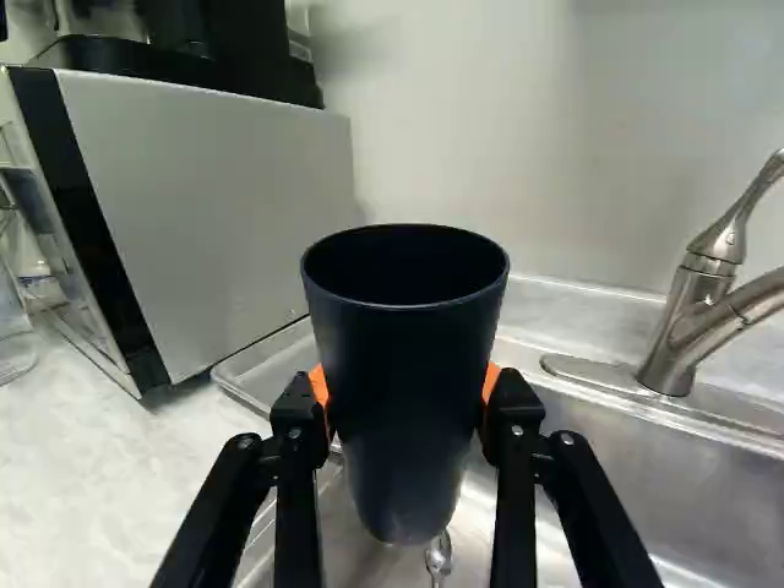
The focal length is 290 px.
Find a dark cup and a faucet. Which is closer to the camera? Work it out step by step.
Dark cup: at (404, 297), depth: about 16.6 cm
Faucet: at (706, 315), depth: about 27.2 cm
Depths: 16.6 < 27.2
Closer: dark cup
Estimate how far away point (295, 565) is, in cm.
8.0
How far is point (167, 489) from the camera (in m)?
0.252
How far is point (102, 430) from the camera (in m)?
0.313
